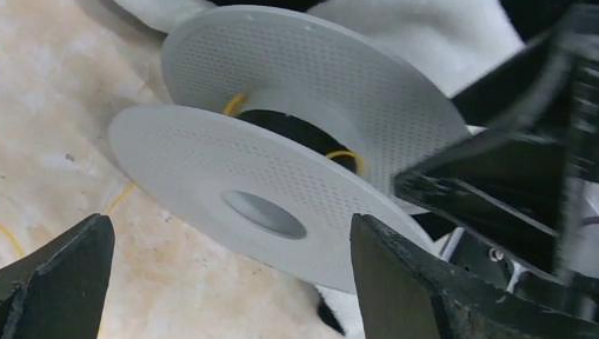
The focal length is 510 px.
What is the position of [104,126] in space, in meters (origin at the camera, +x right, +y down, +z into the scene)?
(-0.140, -0.031, 0.350)

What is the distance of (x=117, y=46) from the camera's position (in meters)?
0.363

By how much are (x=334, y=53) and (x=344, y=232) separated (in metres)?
0.086

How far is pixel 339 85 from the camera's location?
0.867 feet

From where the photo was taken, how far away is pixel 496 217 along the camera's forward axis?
8.61 inches

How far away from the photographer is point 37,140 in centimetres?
32.2

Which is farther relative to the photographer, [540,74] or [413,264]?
[540,74]

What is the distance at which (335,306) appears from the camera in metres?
0.393

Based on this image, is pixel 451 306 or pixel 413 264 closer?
pixel 451 306

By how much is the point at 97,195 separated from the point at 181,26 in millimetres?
136

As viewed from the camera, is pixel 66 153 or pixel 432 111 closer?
pixel 432 111

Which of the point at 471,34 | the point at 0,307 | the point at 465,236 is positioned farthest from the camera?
the point at 465,236

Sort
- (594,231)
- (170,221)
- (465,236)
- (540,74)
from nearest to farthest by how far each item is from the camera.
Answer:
(594,231), (540,74), (170,221), (465,236)

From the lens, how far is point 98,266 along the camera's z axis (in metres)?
0.127

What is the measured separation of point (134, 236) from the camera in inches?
13.79

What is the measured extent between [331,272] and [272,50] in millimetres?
128

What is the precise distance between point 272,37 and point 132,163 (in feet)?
0.372

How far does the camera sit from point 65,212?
0.326 metres

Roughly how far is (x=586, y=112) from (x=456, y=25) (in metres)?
0.166

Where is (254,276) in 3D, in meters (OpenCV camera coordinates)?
(-0.036, 0.083, 0.399)

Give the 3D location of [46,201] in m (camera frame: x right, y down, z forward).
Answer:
(-0.169, 0.022, 0.320)

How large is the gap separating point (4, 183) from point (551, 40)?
12.45 inches

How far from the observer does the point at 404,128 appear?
268 millimetres
